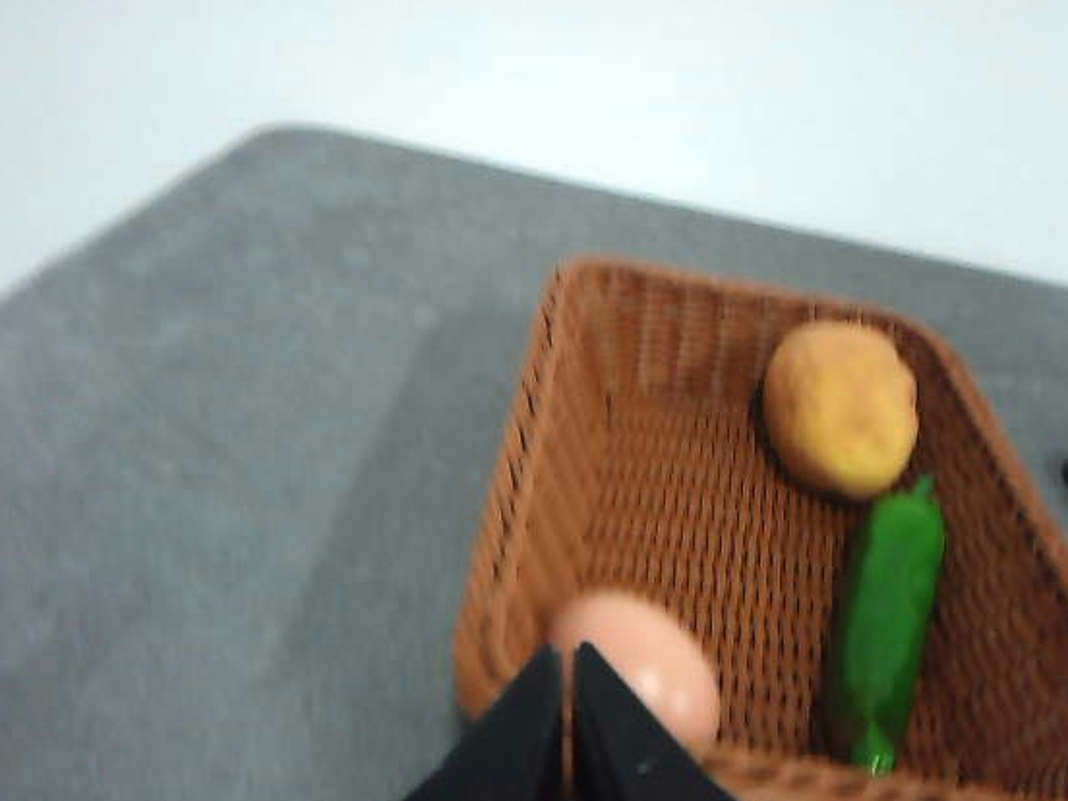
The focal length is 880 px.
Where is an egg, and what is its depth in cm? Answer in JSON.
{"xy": [637, 633], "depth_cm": 25.1}
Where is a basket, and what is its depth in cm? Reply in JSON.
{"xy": [637, 478], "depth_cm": 38.1}
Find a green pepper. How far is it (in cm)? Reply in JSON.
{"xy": [898, 544], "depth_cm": 32.2}
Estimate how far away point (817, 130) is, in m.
0.66
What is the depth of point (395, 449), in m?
0.38
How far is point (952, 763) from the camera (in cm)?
28.3
